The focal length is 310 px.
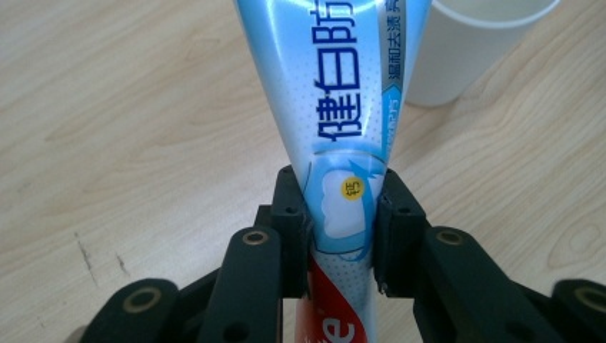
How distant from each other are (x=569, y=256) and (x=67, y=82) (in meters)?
0.400

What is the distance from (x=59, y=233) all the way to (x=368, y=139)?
250 millimetres

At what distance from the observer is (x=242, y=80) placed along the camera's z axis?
0.813ft

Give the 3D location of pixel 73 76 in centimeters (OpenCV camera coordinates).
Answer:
(-19.0, -7.9, 25.5)

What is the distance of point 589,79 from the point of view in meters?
0.237

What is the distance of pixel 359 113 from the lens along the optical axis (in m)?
0.079

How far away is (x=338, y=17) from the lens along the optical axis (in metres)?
0.073

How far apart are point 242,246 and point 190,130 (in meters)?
0.194

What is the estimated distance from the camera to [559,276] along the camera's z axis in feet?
0.673

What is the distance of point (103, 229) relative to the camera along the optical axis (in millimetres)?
225

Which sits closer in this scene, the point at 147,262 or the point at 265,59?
the point at 265,59

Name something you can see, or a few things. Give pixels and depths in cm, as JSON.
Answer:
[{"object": "white mug", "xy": [472, 49], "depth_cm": 15.5}]

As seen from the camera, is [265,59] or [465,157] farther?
[465,157]

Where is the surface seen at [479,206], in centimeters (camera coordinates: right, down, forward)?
(12.5, 2.5, 21.9)

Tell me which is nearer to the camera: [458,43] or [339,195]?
[339,195]

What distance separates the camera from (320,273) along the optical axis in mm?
87

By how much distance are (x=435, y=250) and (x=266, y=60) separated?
59 mm

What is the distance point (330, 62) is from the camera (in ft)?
0.246
